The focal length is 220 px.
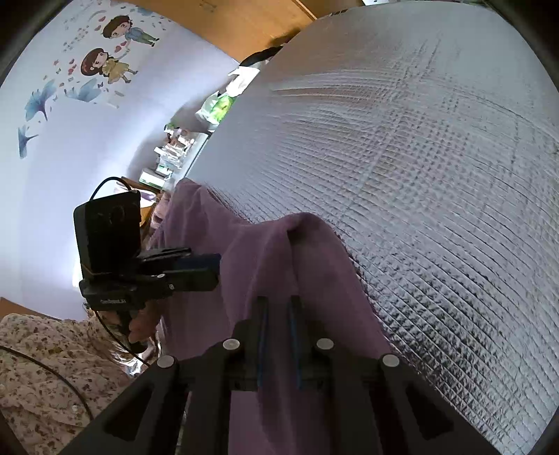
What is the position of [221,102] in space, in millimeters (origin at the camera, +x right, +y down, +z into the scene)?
(-236, -593, 735)

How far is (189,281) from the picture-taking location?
0.159 metres

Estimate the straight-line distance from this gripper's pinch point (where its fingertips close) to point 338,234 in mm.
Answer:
56

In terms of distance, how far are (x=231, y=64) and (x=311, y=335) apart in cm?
166.6

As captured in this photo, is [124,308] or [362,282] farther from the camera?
[124,308]

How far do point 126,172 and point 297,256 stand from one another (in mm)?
1476

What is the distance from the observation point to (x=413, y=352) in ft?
0.261

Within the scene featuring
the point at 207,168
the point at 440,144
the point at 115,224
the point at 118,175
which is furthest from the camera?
the point at 118,175

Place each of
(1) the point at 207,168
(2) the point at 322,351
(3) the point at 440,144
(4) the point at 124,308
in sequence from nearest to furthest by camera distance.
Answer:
1. (2) the point at 322,351
2. (3) the point at 440,144
3. (4) the point at 124,308
4. (1) the point at 207,168

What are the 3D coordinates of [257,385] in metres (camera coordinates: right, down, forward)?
(-0.007, 0.051, 0.065)

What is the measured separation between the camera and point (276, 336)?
0.113 m

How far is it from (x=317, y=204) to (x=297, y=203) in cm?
1.8

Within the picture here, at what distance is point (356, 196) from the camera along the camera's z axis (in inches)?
5.02

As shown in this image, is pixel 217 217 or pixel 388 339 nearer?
pixel 388 339

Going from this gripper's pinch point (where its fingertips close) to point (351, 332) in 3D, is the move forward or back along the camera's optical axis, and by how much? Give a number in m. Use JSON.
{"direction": "back", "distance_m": 0.029}

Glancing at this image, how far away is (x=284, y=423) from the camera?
9.0cm

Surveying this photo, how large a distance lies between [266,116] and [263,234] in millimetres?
186

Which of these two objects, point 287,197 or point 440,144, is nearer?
point 440,144

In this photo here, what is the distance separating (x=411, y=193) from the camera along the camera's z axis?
4.05 inches

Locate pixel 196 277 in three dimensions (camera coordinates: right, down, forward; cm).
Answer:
(-6.4, 2.6, 15.9)

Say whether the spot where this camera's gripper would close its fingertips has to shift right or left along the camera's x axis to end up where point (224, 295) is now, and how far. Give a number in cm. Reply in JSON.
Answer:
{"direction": "left", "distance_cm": 3.9}

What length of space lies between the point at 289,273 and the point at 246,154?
0.572 feet

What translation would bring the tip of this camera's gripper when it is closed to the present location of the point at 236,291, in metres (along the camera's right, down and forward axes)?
(-0.029, -0.005, 0.013)

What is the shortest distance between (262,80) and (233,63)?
4.165ft

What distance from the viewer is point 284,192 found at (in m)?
0.175

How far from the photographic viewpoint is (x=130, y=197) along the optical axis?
188mm

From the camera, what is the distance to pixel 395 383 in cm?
5.3
